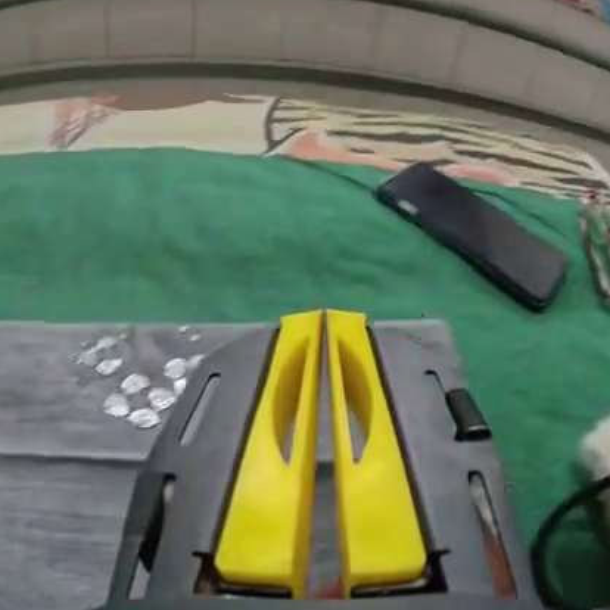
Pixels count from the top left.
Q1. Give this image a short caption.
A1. Yellow gripper above shiny pieces on a grey board

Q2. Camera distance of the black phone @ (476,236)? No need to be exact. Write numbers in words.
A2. two hundred eighty-five millimetres

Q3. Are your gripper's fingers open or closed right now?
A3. Nearly closed, tips almost touching

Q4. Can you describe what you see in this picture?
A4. Yellow gripper fingers point over a grey board with a cluster of small shiny silvery pieces, on a green cloth where a black phone lies face up or face down near a patterned fabric.

